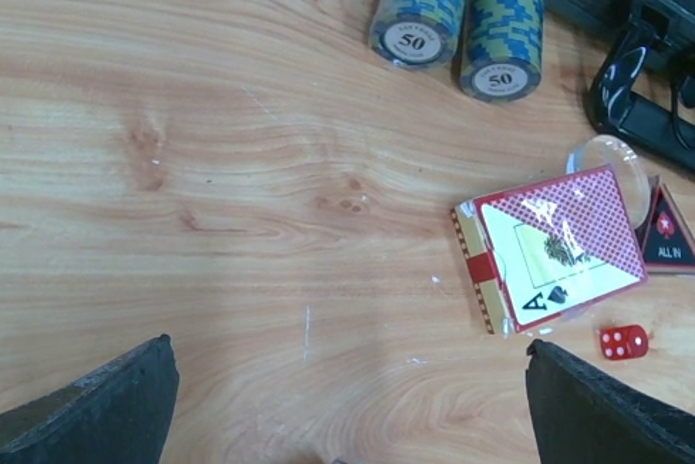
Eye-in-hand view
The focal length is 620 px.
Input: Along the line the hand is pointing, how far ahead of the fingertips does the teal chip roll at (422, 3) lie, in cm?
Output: 18.5 cm
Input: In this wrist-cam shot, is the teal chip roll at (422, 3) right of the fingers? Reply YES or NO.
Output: YES
